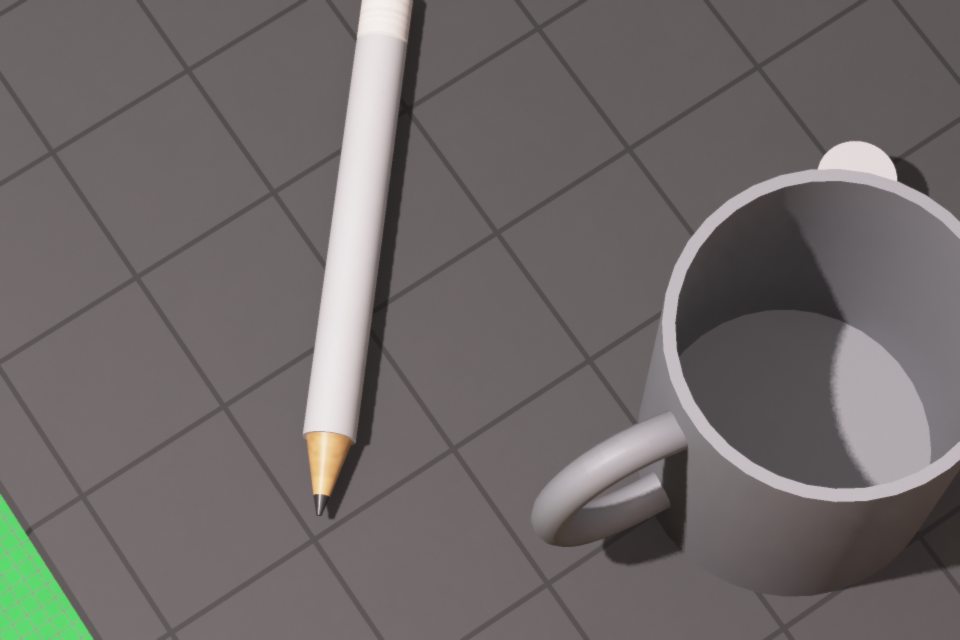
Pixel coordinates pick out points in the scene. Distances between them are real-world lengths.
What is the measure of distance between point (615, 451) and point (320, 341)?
114 mm

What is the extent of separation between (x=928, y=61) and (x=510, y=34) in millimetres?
116

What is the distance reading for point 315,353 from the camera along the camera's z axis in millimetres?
684

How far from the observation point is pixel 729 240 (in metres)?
0.625

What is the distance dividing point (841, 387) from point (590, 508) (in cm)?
8.4

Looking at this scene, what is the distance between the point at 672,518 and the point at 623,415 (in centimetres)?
3.9

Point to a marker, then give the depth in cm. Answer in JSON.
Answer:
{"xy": [355, 241], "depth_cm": 69.0}

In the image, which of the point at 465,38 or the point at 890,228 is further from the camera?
the point at 465,38

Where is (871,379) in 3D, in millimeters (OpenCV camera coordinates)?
(103, 16, 689)

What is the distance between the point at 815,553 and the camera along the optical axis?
62.9 centimetres

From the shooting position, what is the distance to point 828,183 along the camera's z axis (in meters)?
0.608

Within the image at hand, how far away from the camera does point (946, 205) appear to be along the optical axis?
2.326ft

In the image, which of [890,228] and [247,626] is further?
[247,626]

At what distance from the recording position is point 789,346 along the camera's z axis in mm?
692

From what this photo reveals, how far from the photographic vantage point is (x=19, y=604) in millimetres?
1312

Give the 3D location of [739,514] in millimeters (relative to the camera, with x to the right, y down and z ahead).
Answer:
(61, 46, 615)

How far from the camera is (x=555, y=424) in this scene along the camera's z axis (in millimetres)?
689

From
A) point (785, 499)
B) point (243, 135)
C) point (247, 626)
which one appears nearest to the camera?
point (785, 499)
